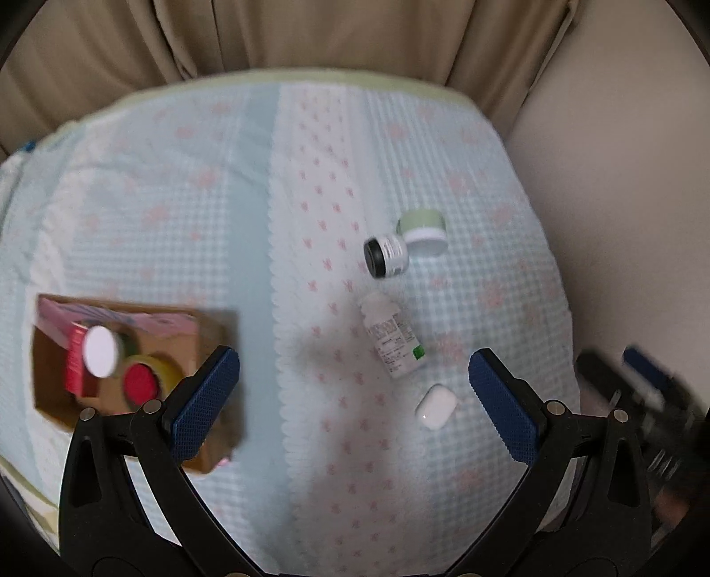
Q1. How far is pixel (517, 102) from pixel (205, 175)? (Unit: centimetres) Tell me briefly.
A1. The segment joining pixel (517, 102) and pixel (205, 175) has a length of 84.4 centimetres.

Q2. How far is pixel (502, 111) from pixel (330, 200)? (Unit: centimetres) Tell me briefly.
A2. The segment joining pixel (502, 111) and pixel (330, 200) has a length of 65.3 centimetres.

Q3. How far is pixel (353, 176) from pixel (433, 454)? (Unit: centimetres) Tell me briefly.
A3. The segment joining pixel (353, 176) and pixel (433, 454) has a length of 44.3 centimetres.

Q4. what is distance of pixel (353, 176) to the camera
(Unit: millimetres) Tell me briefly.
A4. From the lens, pixel (353, 176) is about 438 millimetres away.

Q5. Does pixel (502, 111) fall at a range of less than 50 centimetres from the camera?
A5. No.

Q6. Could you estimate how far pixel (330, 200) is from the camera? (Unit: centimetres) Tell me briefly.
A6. Measured from the camera, pixel (330, 200) is 41.6 centimetres away.

